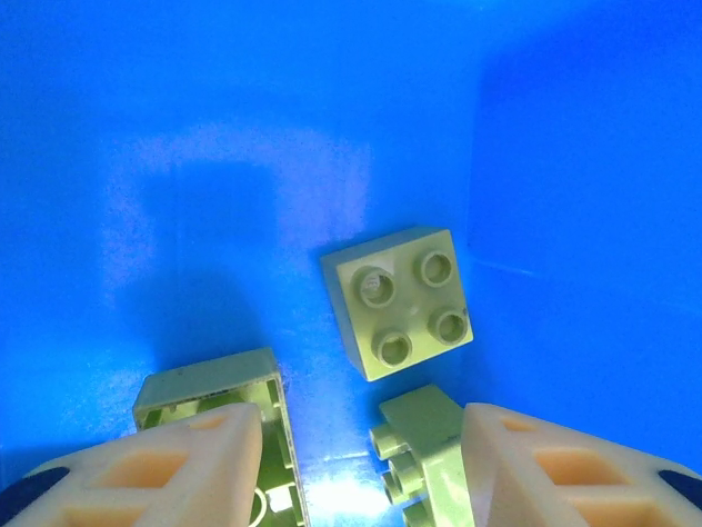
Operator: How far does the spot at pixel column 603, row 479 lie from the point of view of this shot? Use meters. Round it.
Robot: 0.07 meters
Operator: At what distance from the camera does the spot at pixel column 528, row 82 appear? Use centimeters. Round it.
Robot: 11 centimeters
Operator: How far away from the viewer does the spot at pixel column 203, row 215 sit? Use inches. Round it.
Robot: 4 inches
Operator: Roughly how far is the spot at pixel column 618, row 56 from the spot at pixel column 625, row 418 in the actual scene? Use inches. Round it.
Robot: 3 inches
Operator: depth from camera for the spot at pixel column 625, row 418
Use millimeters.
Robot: 84 millimeters
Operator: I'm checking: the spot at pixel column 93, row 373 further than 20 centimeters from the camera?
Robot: no
